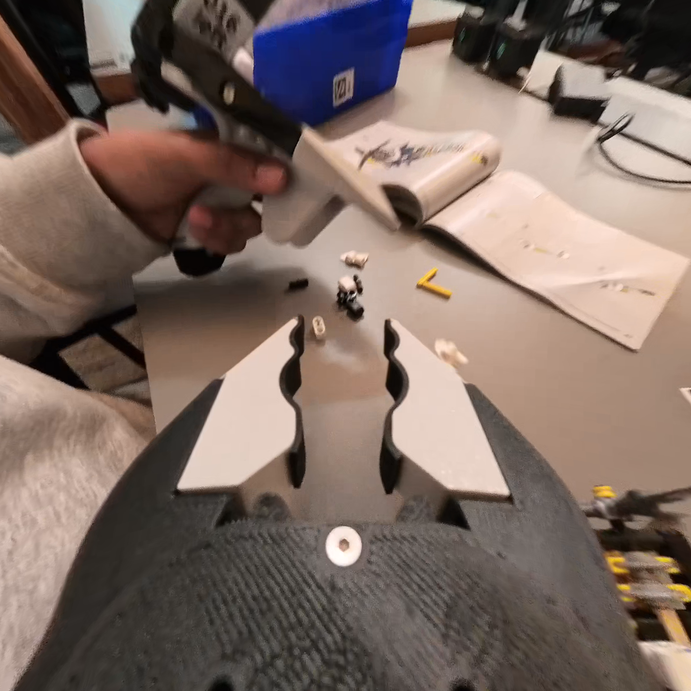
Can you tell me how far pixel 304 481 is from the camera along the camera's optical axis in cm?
16.2

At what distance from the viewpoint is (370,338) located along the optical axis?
213 mm

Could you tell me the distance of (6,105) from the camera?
3.697ft

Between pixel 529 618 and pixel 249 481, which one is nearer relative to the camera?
pixel 529 618

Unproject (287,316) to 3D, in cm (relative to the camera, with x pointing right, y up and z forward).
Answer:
(-4.5, 2.2, 22.5)

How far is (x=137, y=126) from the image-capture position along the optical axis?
1.340ft

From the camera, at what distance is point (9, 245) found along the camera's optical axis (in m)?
0.173

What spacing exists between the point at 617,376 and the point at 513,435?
0.180 metres

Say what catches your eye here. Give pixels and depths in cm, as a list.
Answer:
- short black pin (298, 284): 23.7 cm
- open white instruction booklet (542, 254): 25.0 cm
- small black-and-white lego sub-assembly (350, 295): 22.6 cm
- yellow L-shaped lego beam (433, 287): 23.2 cm
- little cream connector (318, 328): 21.0 cm
- grey tabletop (523, 392): 18.7 cm

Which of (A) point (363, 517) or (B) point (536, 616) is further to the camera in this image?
(A) point (363, 517)

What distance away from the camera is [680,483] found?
0.515 feet

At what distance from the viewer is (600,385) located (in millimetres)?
188

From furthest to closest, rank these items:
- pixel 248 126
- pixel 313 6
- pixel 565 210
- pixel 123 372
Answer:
pixel 123 372 > pixel 313 6 > pixel 565 210 > pixel 248 126

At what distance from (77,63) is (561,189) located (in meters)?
2.399

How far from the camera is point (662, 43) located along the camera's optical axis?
1154mm

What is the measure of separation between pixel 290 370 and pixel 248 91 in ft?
0.431

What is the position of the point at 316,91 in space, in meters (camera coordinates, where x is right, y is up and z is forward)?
(-0.036, 0.318, 0.364)

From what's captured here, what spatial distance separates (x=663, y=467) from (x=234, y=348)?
10.62 inches
